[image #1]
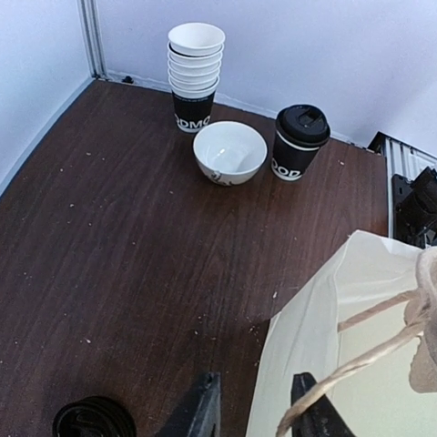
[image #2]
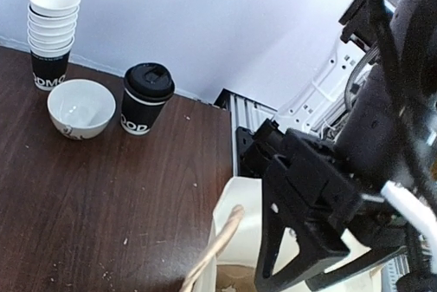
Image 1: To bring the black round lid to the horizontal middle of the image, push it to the left.
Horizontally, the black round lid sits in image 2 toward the left.
